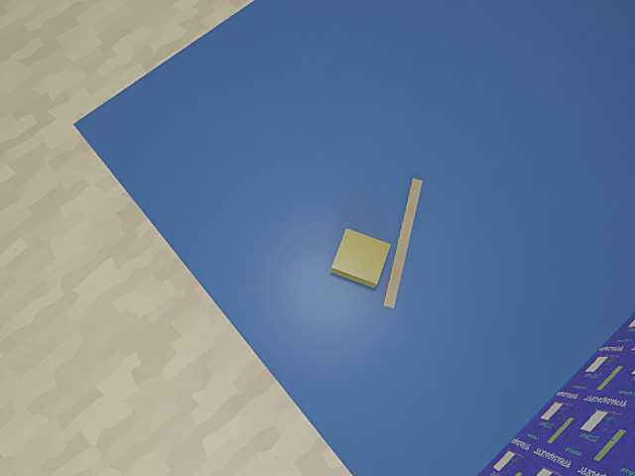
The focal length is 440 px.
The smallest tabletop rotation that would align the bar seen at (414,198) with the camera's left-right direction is 75 deg.
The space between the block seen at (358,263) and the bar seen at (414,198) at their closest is 1.1 centimetres.
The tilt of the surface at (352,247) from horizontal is 0 deg.
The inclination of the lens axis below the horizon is 75 deg.
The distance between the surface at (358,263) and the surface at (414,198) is 11.8 centimetres.
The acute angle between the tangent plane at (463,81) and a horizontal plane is 0 deg.
